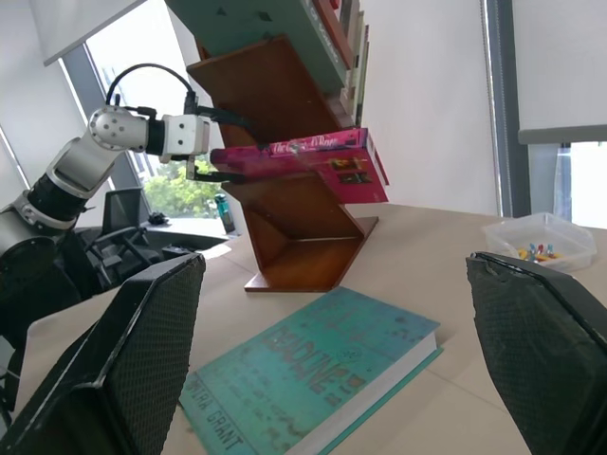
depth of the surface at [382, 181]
52.9 cm

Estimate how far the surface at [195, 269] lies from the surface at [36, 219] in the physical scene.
45.6 cm

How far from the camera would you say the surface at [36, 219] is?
44.7 cm

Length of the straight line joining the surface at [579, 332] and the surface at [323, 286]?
50.5 cm

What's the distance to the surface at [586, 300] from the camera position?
6.8 cm

